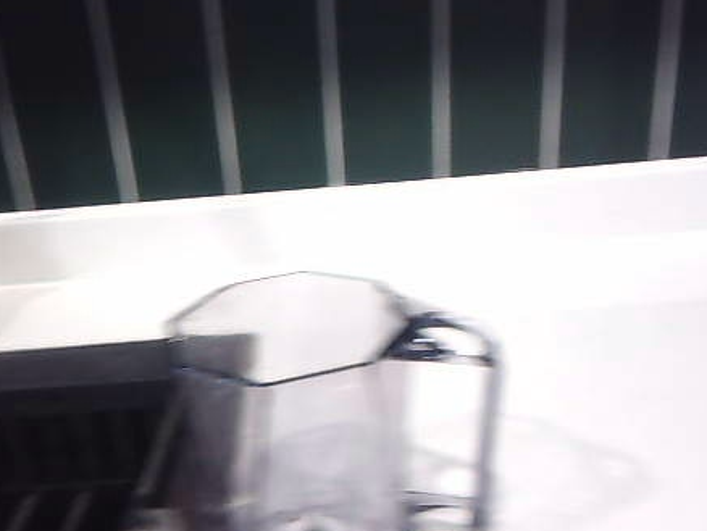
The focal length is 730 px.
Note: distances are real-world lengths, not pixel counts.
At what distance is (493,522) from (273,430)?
0.331 ft

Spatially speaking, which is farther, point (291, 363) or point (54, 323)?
point (54, 323)

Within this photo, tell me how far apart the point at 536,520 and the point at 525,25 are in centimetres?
34.2

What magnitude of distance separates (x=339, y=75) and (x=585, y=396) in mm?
273

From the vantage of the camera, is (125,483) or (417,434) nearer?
(417,434)

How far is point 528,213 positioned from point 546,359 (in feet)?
0.545

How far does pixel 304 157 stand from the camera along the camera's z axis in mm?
533

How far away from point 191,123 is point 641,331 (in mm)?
325

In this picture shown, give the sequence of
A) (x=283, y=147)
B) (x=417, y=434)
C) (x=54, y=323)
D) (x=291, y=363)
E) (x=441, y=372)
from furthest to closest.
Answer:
(x=283, y=147) → (x=54, y=323) → (x=441, y=372) → (x=417, y=434) → (x=291, y=363)

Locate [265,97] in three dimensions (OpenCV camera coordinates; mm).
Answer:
(-62, -119, 516)

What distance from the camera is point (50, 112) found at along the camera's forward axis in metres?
0.510

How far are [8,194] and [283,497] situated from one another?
37.6cm

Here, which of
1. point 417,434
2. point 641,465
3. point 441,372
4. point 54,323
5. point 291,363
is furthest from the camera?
point 54,323

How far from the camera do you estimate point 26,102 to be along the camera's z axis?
50.7 cm

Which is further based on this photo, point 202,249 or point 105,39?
point 202,249

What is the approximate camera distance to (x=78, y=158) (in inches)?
20.63

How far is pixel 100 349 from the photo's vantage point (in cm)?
43.4

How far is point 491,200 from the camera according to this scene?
0.540 meters

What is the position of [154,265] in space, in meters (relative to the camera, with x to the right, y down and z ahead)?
(-0.150, 0.000, 0.544)

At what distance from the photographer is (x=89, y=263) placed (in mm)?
541

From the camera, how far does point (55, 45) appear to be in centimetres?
49.4

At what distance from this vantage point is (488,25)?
506mm

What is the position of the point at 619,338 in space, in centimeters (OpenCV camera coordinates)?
(14.9, 4.1, 42.5)
